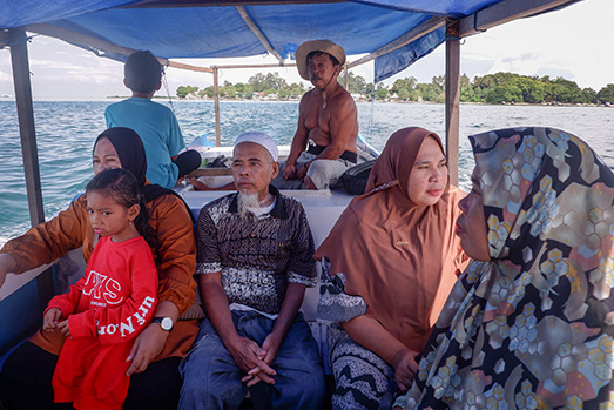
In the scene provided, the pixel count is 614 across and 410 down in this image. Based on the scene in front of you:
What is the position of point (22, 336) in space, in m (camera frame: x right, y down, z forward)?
(-1.38, 0.64, 2.17)

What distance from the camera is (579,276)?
0.87 metres

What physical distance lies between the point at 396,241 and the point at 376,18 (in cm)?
314

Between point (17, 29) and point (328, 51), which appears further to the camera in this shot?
point (328, 51)

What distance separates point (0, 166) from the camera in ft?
44.9

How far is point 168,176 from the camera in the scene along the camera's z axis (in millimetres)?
3056

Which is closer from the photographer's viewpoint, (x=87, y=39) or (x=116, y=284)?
(x=116, y=284)

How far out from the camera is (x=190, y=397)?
161cm

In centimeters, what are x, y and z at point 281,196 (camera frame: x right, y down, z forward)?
(-12, -4, 205)

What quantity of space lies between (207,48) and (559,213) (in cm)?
563

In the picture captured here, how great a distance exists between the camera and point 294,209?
80.7 inches

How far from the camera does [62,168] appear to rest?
1378cm

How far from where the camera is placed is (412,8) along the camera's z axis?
9.50 feet

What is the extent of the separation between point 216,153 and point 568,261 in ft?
17.0

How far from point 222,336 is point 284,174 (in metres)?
2.06

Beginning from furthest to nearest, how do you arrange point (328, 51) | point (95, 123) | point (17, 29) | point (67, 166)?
1. point (95, 123)
2. point (67, 166)
3. point (328, 51)
4. point (17, 29)

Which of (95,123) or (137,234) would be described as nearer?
(137,234)

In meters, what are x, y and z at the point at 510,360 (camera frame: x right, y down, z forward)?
(0.44, 0.33, 1.00)

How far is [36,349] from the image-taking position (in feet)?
5.68

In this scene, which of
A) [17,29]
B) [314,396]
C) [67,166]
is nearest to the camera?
[314,396]

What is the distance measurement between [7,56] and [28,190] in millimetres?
883

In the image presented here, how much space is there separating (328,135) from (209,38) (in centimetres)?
234

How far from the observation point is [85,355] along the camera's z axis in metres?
1.65
